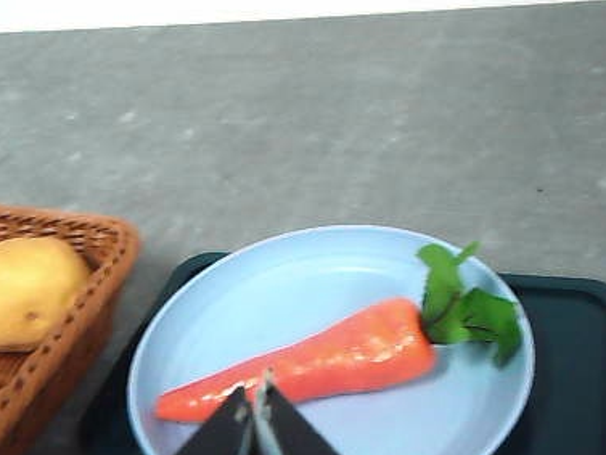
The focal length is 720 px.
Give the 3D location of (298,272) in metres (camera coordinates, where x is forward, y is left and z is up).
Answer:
(0.424, 0.003, -0.026)

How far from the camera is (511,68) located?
0.603m

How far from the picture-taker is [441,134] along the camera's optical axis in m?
0.546

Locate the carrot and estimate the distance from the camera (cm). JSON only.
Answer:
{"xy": [314, 365], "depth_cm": 34.3}

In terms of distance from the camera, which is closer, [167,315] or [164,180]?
[167,315]

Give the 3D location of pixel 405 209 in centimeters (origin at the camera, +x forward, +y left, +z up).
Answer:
(48.3, -6.7, 1.1)

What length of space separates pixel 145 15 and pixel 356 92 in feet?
1.078

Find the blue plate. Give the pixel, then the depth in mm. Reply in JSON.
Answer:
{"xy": [211, 317], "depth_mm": 408}

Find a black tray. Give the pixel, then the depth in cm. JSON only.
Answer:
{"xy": [587, 430], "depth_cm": 32.9}

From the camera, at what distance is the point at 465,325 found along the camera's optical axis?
355 mm

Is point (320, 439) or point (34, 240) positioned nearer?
point (320, 439)

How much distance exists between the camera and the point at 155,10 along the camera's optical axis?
81.8 centimetres

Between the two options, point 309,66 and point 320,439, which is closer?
point 320,439

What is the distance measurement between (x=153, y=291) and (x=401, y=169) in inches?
7.62

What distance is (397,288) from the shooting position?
405mm

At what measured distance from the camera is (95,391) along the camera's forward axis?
0.399 metres

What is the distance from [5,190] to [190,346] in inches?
11.57

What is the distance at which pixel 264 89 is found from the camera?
655 mm

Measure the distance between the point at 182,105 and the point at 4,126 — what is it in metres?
0.184

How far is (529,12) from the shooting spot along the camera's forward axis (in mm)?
677
